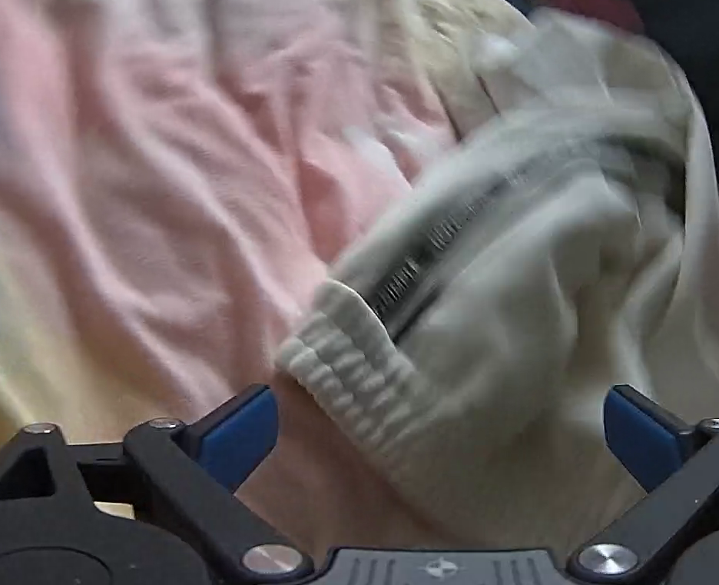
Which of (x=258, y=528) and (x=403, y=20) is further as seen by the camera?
(x=403, y=20)

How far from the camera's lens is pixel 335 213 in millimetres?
284

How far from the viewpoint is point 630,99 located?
0.336 metres

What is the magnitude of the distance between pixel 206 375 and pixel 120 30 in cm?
16.5

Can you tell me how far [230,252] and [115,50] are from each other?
11.1 cm

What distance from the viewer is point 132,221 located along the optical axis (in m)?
0.205

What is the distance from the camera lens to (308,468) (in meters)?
0.210

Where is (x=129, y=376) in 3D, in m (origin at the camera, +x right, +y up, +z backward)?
(-0.079, -0.029, -0.184)

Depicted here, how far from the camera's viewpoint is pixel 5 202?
0.554ft

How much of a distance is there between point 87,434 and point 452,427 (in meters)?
0.132

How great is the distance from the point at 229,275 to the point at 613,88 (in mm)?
282

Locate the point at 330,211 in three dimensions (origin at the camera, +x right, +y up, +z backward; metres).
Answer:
(-0.015, 0.040, -0.283)

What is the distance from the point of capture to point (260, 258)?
0.236 meters

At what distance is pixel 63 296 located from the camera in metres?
0.177

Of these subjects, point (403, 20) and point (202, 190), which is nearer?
point (202, 190)

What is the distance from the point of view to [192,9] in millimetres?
269

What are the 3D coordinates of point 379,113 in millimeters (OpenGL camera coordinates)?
(11, 112, -349)

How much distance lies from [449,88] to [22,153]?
0.306 metres

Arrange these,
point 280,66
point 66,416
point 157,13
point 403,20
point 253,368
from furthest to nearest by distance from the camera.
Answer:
1. point 403,20
2. point 280,66
3. point 157,13
4. point 253,368
5. point 66,416

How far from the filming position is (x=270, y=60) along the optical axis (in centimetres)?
29.7

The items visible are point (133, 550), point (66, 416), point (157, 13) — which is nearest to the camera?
point (133, 550)

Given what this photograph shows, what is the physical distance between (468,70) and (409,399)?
313 mm

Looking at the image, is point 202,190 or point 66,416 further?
point 202,190
